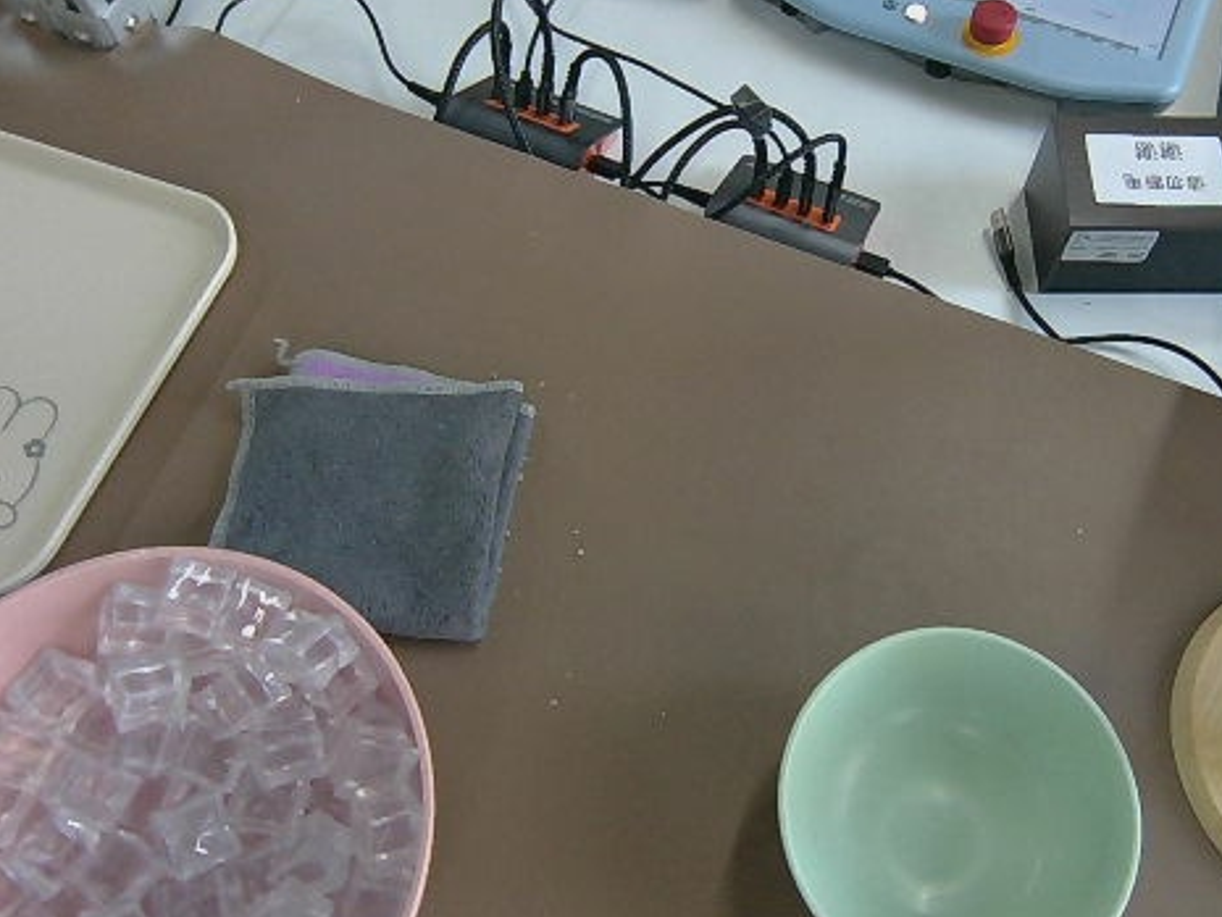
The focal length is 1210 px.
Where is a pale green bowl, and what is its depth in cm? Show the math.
Pixel: (955, 781)
Edge pixels: (781, 815), (1139, 815)
Size in the image = 1139 - 781 = 358 px
Real size ≈ 13.3 cm
Distance from the camera = focal length × real size / size in the image = 1210 × 13.3 / 358 = 45.0 cm
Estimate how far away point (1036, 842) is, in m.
0.48
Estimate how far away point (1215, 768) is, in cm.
50.4
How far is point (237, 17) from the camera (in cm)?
80.6
